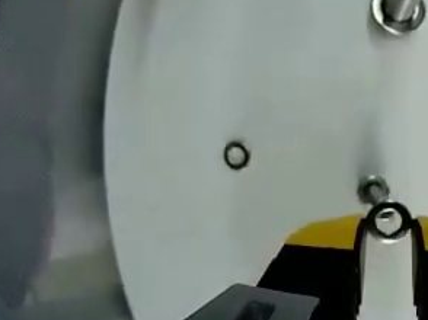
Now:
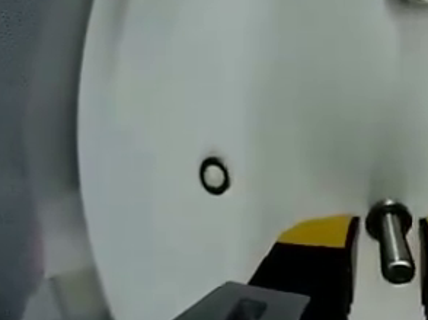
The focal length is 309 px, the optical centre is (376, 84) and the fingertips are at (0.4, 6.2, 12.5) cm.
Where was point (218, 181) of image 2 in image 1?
[240, 159]
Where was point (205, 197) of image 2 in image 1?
[227, 172]
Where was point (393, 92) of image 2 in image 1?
[373, 99]
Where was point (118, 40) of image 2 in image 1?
[145, 45]
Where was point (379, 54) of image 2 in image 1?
[363, 71]
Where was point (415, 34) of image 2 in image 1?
[390, 58]
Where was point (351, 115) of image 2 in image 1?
[342, 116]
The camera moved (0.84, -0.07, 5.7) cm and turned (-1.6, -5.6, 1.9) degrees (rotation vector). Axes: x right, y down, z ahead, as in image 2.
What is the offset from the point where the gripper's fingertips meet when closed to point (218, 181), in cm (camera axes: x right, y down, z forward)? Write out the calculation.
Match in image 1: (240, 159)
Lens distortion: large, but it mostly cancels out here
With the camera's turn undone = (240, 159) rotated by (1.6, 5.6, -1.9) degrees = (278, 151)
Shift in x = 278 - 218 = 60 px
Pixels from centre = 278 - 376 = -98 px
Depth = (focal length × move right - pixels from centre × move ahead) / shift = (309 × 0.84 - (-98) × 5.7) / 60 = (259.56 - (-558.6)) / 60 = 818.16 / 60 = 13.6 cm
Right of the camera ≈ -7.9 cm
Down from the camera ≈ 5.0 cm
Offset = (right, down, depth) - fingertips = (-7.9, 5.0, 13.6) - (0.4, 6.2, 12.5) = (-8.3, -1.2, 1.1) cm
Between the fingers? no
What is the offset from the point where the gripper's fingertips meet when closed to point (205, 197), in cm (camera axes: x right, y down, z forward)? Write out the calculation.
Match in image 1: (227, 172)
Lens distortion: too large to triangulate
Depth by eye ≈ 13.1 cm
Right of the camera ≈ -8.6 cm
Down from the camera ≈ 5.7 cm
Offset = (right, down, depth) - fingertips = (-8.6, 5.7, 13.1) - (0.4, 6.2, 12.5) = (-9.0, -0.5, 0.6) cm
Between the fingers? no
